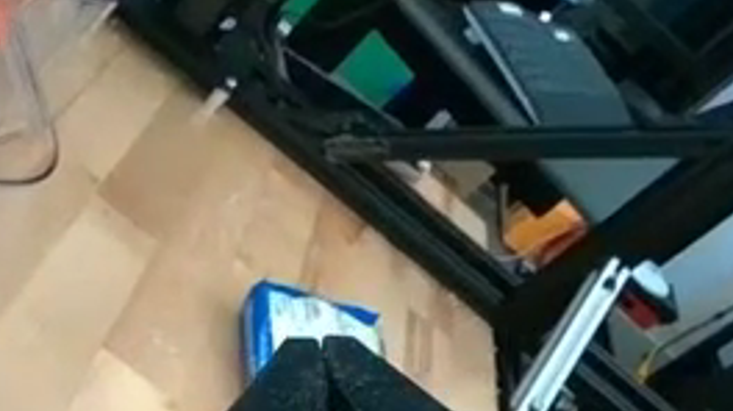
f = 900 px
Pixel x=614, y=223 vs pixel x=506, y=104, which is nearer the lens?
pixel x=614, y=223

If you stretched a string from pixel x=118, y=51 straight to pixel x=434, y=176, how long would it be, in centimeters? Number only.
38.4

39 centimetres: is pixel x=262, y=37 farther than that from the camera? Answer yes or no.
Yes

